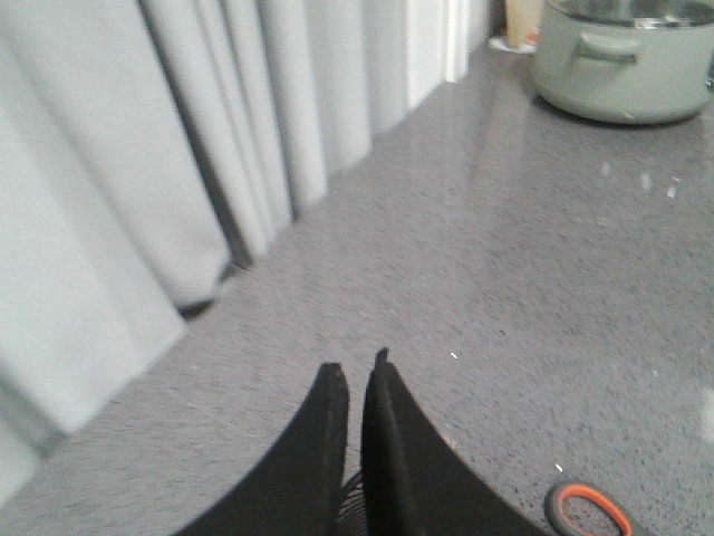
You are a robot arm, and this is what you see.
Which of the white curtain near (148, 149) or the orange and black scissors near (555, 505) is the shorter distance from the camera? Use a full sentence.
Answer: Of the orange and black scissors near (555, 505) and the white curtain near (148, 149), the one nearer the lens is the orange and black scissors.
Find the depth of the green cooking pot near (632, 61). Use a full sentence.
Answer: The camera is separated from the green cooking pot near (632, 61) by 0.674 meters.
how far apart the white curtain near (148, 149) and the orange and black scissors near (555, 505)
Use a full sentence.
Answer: The vector from the white curtain near (148, 149) to the orange and black scissors near (555, 505) has a length of 0.394 meters.
